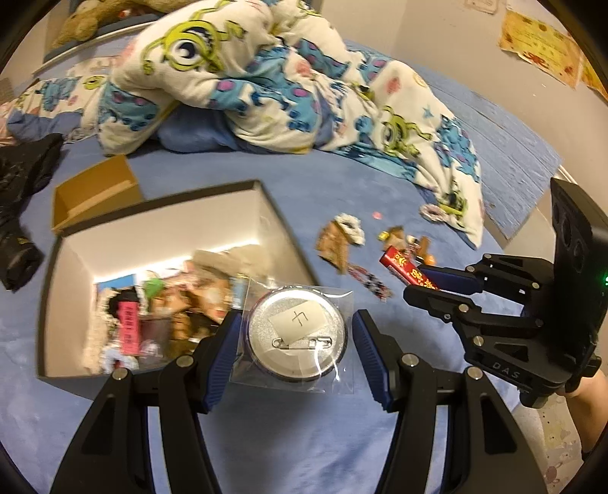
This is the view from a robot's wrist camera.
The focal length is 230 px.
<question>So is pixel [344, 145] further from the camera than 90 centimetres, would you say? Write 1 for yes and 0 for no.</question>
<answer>0</answer>
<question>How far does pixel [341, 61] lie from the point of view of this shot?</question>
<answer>~54.9 centimetres</answer>
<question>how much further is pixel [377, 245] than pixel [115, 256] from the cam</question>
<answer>~15.6 centimetres</answer>
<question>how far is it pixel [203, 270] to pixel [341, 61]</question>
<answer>~73.8 centimetres</answer>
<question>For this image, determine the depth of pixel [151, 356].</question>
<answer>~19.6 centimetres</answer>
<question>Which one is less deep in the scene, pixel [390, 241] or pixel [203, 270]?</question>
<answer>Pixel [203, 270]</answer>
